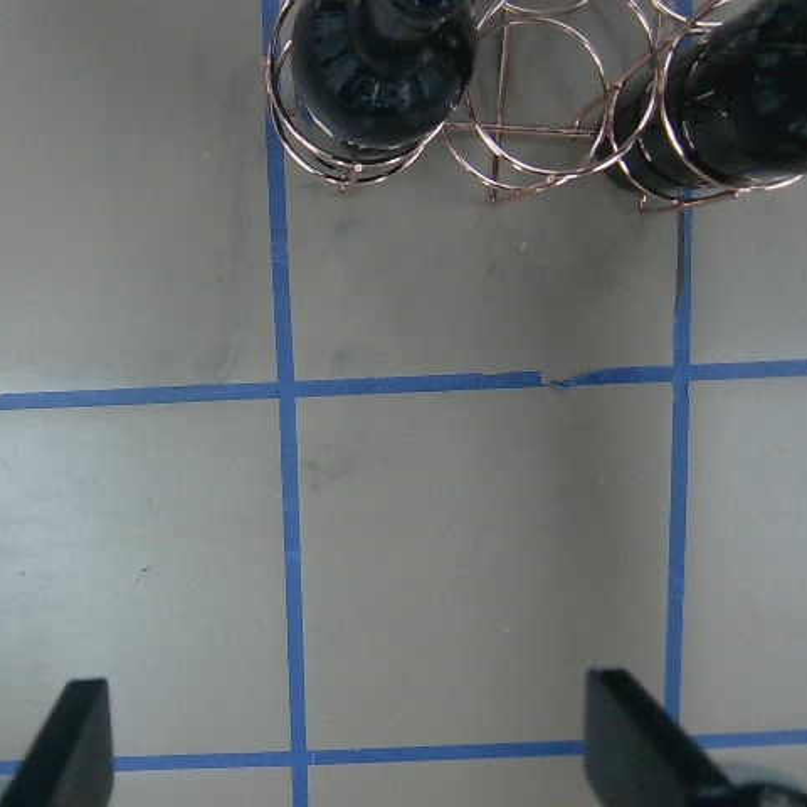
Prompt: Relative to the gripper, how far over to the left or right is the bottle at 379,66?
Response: Something like 2 centimetres right.

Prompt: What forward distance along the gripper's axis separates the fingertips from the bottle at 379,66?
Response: 13 centimetres more.

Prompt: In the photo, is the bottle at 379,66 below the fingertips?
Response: No.

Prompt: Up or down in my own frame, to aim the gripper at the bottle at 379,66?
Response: The gripper should go up.

